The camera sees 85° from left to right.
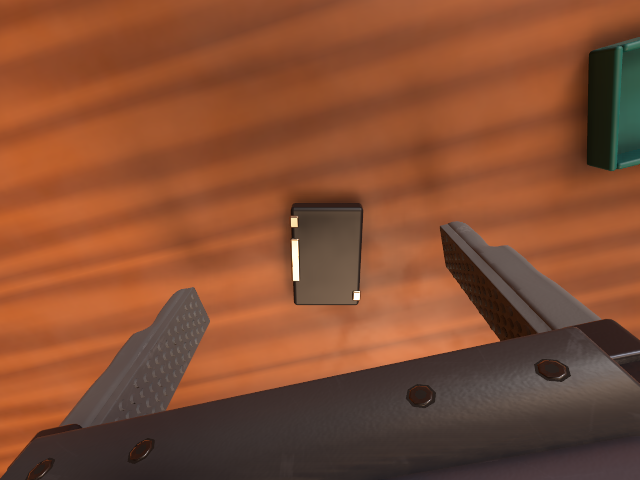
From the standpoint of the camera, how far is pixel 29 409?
0.747ft

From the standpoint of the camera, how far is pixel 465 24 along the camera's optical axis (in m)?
0.143

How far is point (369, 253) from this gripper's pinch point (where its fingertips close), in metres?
0.040

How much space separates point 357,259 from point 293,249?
32 millimetres

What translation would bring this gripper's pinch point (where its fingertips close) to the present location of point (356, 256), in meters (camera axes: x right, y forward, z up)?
(0.019, 0.018, 0.008)

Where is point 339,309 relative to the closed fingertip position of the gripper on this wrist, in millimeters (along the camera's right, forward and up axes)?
(12, 42, -23)

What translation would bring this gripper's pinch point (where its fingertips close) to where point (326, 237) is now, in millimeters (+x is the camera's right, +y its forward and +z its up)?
(4, 14, 17)

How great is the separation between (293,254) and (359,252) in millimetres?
33

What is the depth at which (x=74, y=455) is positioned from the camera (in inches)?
2.58

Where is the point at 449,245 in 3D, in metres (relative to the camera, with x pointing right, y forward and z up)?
(0.050, 0.134, -0.002)

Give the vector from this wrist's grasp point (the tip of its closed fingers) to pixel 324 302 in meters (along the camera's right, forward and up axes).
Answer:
(0.003, 0.028, -0.017)

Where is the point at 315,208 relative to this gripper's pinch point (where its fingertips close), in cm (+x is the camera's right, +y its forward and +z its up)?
(-0.1, 0.9, 3.1)

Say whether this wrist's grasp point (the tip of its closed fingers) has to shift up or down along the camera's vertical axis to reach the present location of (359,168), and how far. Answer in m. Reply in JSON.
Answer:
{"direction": "up", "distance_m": 0.051}

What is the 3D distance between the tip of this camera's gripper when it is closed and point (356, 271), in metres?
0.029

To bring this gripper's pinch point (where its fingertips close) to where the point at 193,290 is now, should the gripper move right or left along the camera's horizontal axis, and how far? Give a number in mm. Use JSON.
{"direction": "left", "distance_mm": 56}

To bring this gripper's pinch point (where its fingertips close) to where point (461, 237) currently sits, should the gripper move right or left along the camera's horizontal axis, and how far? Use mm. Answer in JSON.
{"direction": "right", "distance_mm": 54}

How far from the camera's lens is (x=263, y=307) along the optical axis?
19.7 centimetres

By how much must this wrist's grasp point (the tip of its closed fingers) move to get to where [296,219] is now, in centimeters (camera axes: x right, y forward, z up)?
(-1.0, 0.9, 2.6)

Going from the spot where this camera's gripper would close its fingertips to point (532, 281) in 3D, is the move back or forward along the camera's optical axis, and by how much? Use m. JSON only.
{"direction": "back", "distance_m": 0.060}

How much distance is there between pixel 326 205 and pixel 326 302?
53 millimetres
